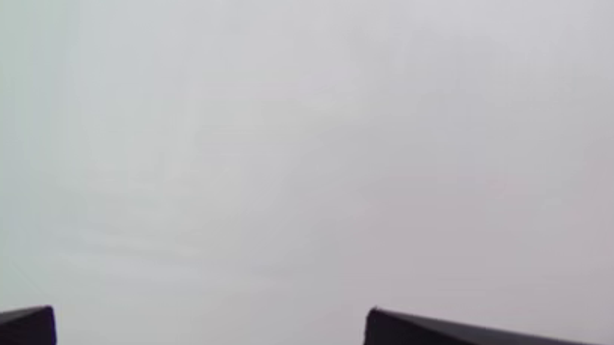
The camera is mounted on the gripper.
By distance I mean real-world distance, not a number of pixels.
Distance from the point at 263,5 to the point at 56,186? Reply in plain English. A straight line from the point at 56,186 to the point at 263,5 would be 228 millimeters long.
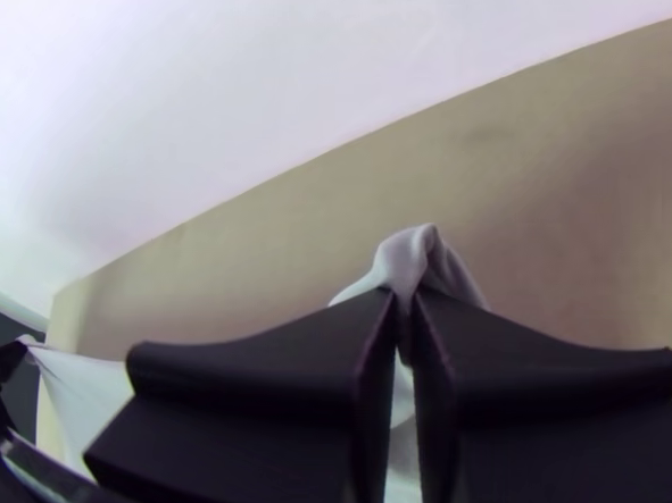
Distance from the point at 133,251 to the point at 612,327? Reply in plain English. A straight line from the point at 612,327 to the point at 133,251 would be 468 millimeters long.
